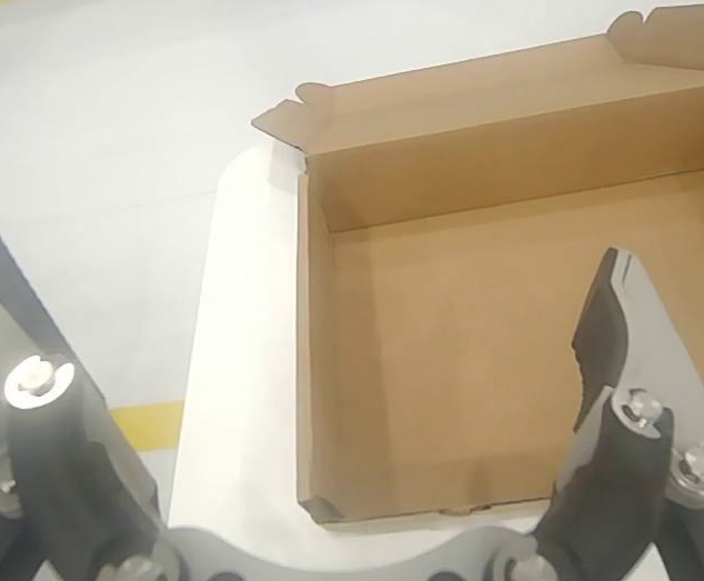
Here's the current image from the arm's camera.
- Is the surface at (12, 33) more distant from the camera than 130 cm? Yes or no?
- yes
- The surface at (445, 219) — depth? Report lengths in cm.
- 40.0 cm
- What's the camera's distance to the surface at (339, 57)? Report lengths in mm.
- 1786 mm
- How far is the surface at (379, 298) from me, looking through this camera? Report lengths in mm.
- 371 mm
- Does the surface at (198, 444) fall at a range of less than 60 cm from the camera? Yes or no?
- yes
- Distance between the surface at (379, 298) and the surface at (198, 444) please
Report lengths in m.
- 0.149 m
